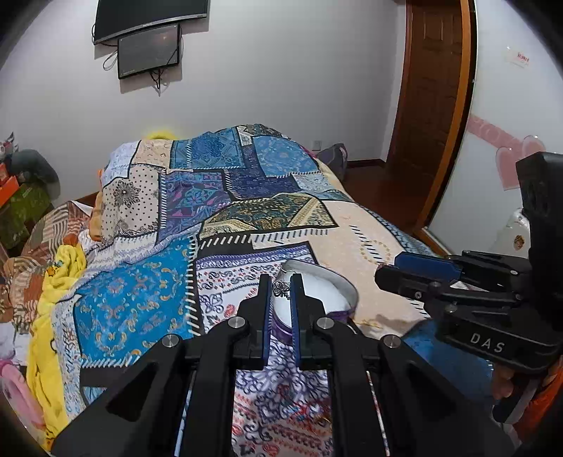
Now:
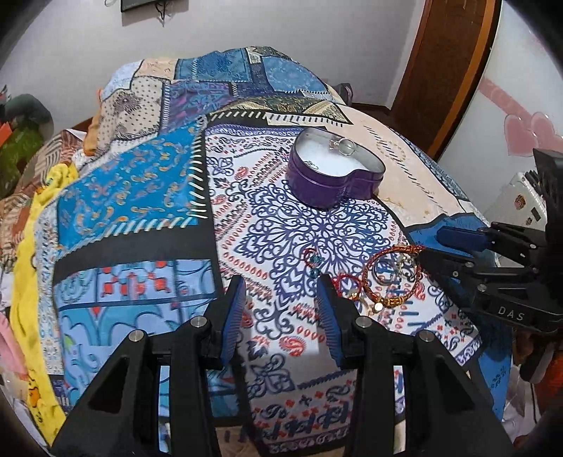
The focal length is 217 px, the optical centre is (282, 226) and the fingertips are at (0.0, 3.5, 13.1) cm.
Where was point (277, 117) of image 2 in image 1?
[262, 237]
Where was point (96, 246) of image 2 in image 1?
[119, 370]
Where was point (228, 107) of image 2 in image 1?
[215, 230]
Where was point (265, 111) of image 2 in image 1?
[250, 232]
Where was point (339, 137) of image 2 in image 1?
[317, 268]
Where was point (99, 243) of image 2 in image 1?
[120, 368]
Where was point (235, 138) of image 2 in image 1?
[223, 271]
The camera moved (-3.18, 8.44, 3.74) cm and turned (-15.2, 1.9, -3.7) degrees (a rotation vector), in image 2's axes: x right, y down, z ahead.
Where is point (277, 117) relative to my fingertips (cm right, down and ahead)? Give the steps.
Match in image 1: (262, 237)
Lens distortion: too large to triangulate
Estimated depth: about 27.9 cm
Right of the camera: about -0.7 cm
Down from the camera: about -15.5 cm
From the fingertips = (right, down, depth) - fingertips = (-0.7, -15.5, 27.9) - (0.0, 3.5, 13.1) = (-0.7, -19.0, 14.8) cm
Would the fingertips close on that exact spot? no
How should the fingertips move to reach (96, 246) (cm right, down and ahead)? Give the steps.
Match in image 1: (119, 370)
Lens distortion: too large to triangulate
Estimated depth: about 12.9 cm
Right of the camera: about -15.3 cm
Down from the camera: about 1.6 cm
From the fingertips = (right, down, depth) - fingertips = (-15.3, 1.6, 12.9) - (0.0, 3.5, 13.1) = (-15.3, -1.9, -0.2) cm
Would the fingertips close on that exact spot? no
